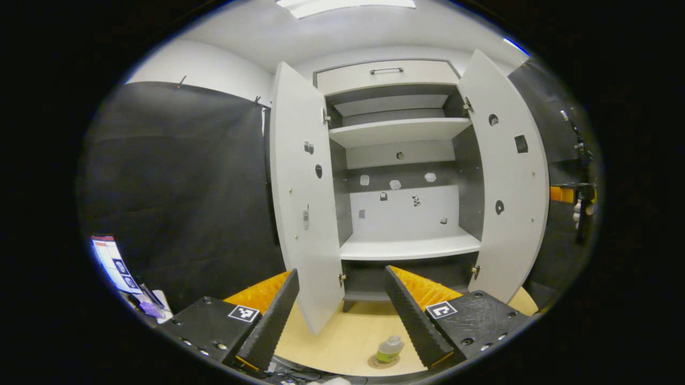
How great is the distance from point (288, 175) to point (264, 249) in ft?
3.37

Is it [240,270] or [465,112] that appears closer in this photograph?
[465,112]

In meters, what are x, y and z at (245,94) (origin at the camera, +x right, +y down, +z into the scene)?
(-0.958, -1.145, 1.225)

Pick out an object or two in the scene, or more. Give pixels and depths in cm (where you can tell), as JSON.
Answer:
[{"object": "cabinet", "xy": [406, 160], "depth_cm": 71.0}, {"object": "wooden tabletop", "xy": [342, 341]}, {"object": "coaster", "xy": [374, 361]}]

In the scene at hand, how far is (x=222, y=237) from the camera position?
83.7 cm

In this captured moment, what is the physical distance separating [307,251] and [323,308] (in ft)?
0.72

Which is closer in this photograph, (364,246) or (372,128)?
(372,128)

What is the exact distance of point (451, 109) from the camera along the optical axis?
0.51m

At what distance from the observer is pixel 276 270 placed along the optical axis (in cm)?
113.9

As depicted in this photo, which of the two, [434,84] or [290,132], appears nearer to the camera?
[290,132]

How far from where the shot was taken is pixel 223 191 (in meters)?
0.87

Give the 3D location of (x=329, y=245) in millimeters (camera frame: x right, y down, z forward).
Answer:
(-33, 163, 464)

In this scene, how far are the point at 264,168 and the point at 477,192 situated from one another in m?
1.27

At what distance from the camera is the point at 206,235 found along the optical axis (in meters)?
0.74

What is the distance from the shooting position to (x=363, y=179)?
768mm

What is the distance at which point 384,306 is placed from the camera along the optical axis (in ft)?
1.96

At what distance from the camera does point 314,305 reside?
33.8 cm

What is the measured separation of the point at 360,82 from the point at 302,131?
0.32 meters
